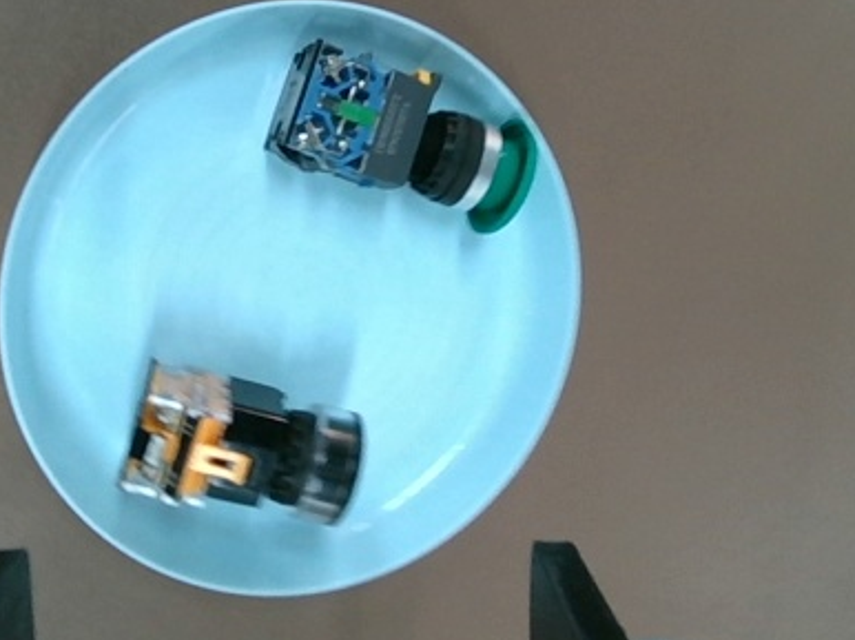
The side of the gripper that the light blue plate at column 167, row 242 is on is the left.
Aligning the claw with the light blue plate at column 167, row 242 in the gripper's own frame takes 43 mm to the left and 52 mm up.
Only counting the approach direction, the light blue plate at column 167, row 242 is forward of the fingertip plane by 104 mm.
